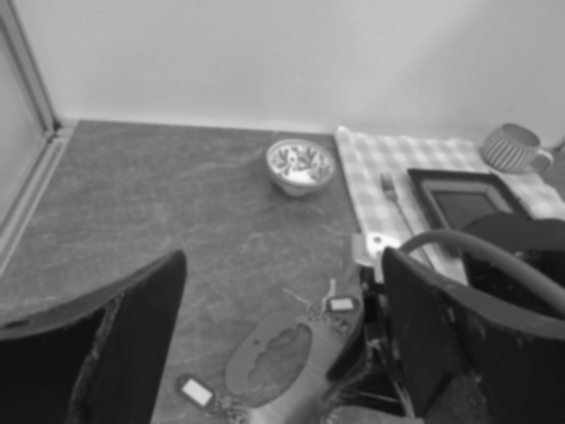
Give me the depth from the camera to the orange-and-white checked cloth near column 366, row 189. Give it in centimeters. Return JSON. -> {"result_cm": 61.7}
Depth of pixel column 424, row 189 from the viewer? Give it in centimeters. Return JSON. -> {"result_cm": 62.9}
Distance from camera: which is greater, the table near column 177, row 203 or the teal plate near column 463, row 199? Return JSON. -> {"result": "teal plate"}
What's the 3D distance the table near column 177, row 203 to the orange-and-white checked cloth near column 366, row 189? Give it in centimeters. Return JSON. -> {"result_cm": 32.3}
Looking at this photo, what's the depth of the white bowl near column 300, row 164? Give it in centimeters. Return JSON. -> {"result_cm": 61.4}
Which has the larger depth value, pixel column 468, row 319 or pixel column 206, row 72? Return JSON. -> {"result": "pixel column 206, row 72"}
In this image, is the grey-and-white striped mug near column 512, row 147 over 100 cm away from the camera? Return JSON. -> {"result": false}
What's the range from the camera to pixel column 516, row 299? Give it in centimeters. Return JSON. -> {"result_cm": 22.6}
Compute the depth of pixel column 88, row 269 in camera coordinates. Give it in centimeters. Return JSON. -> {"result_cm": 44.2}
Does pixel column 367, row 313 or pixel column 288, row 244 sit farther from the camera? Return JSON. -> {"result": "pixel column 288, row 244"}
